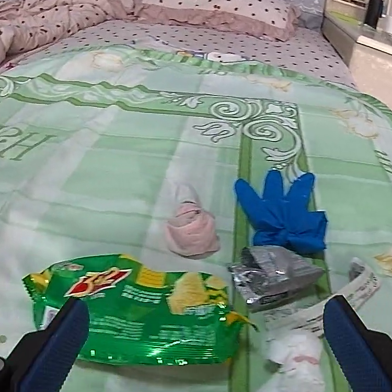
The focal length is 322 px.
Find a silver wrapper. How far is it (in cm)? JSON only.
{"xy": [272, 277], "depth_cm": 27.3}
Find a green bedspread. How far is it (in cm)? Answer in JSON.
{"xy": [112, 165], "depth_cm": 41.2}
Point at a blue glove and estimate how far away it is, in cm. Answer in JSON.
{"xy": [285, 209], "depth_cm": 34.7}
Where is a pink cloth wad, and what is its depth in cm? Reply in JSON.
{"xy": [190, 230], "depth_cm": 30.3}
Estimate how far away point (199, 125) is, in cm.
51.4
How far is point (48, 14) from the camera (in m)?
1.16
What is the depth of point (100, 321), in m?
0.20
